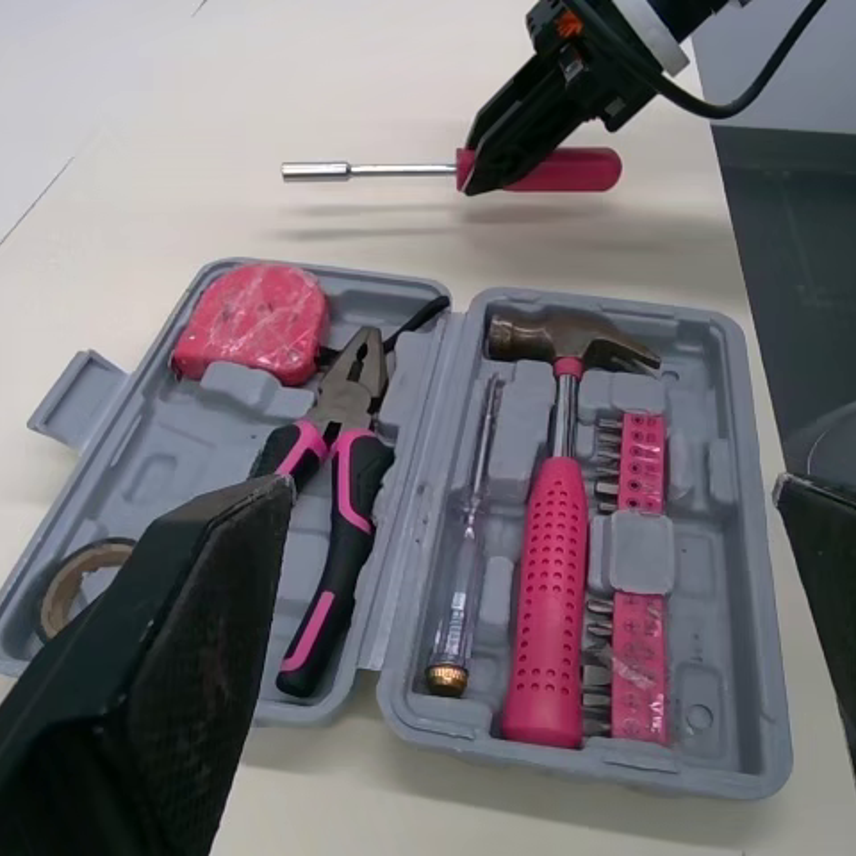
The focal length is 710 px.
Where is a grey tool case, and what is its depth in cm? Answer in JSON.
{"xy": [723, 537], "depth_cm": 25.5}
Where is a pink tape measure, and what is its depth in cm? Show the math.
Position in the image: (248, 323)
Endpoints: (190, 318), (325, 328)
Size in pixels = √((325 - 190)² + (328 - 318)²) = 135 px
Physical size ≈ 5.8 cm
Depth = focal length · physical size / size in pixels = 710 · 5.8 / 135 = 30.5 cm
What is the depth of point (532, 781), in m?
0.210
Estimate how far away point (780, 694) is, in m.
0.203
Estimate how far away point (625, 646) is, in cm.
21.6
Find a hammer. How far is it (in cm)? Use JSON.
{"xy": [550, 591], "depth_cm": 22.5}
